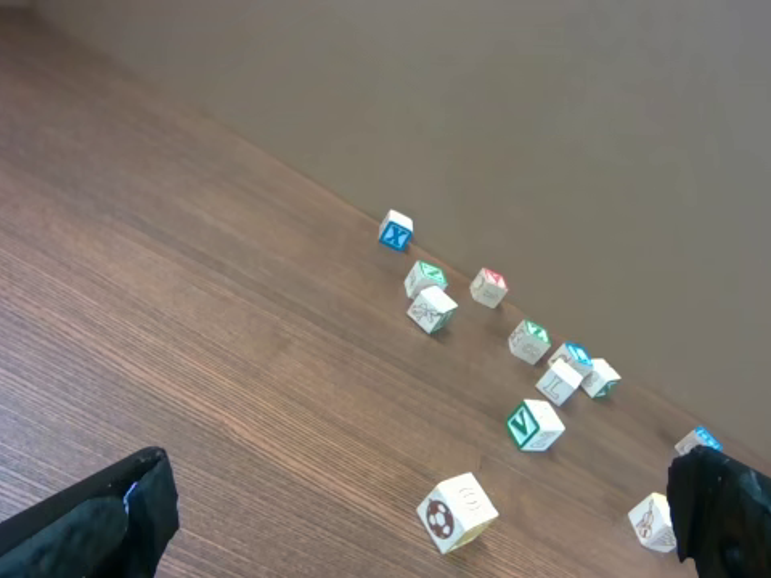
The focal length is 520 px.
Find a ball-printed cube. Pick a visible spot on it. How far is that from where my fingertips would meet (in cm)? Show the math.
Where the fingertips would meet: pixel (427, 474), depth ~ 9.5 cm
Ball-printed cube: pixel (455, 512), depth ~ 29.2 cm
Forward = object depth - fingertip depth = 29.2 - 9.5 = 19.7 cm
Right of the fingertips ~ 1.4 cm
Down from the fingertips ~ 9.1 cm
Total distance = sqrt(forward**2 + right**2 + down**2) = sqrt(19.7**2 + 1.4**2 + 9.1**2) = 21.7 cm
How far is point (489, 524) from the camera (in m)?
0.311
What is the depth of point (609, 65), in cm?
51.6
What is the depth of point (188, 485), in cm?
25.1
